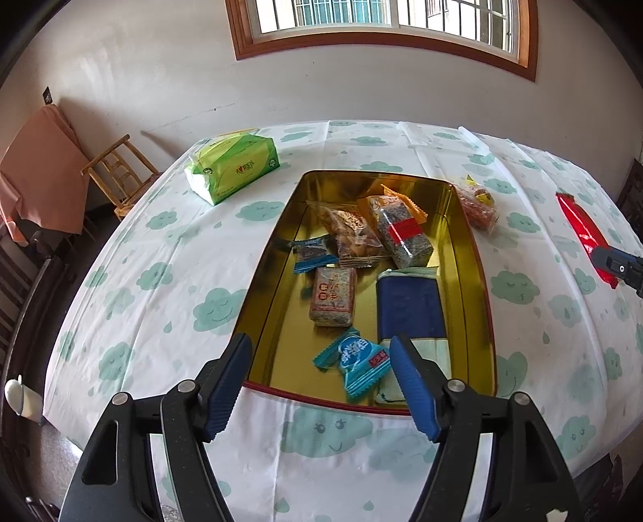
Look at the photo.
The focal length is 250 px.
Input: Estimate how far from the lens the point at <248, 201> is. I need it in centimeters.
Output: 33.2
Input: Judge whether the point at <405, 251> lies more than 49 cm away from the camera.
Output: no
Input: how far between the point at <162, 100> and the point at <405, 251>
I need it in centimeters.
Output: 158.5
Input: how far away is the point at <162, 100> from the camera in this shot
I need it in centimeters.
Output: 95.4
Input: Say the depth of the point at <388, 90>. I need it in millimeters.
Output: 908
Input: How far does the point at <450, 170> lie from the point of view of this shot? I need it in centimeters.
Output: 34.9
